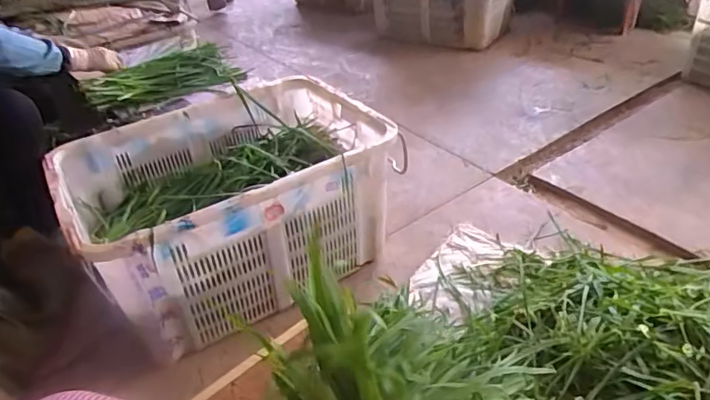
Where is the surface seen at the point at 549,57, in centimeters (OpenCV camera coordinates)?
(89.9, -66.1, 239.6)

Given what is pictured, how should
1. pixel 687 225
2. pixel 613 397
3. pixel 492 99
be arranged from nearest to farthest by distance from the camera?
pixel 613 397 → pixel 687 225 → pixel 492 99

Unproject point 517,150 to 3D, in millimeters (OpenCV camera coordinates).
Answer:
(545, -167, 1738)

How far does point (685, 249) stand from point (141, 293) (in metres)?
1.298

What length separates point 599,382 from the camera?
83.5cm

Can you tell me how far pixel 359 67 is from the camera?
235.6cm

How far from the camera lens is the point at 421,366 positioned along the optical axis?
0.731m

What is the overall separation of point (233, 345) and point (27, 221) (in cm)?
58.4

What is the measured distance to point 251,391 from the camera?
2.530 feet

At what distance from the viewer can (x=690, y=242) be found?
136.5cm

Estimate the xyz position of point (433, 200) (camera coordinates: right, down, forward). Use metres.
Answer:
(0.232, 0.001, 1.523)

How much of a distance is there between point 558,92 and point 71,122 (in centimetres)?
176.9

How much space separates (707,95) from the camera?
1975 millimetres

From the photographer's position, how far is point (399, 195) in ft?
5.014

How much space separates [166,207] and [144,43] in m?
0.901

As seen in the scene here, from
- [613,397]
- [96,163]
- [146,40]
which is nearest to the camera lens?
[613,397]

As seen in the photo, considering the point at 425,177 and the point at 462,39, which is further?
the point at 462,39

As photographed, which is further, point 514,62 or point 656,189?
point 514,62

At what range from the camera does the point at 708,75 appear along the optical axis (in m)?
2.032

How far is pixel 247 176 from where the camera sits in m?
1.149

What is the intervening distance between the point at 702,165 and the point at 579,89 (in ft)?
2.079

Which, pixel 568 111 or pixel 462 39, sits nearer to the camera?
pixel 568 111

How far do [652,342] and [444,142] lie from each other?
1.086 metres
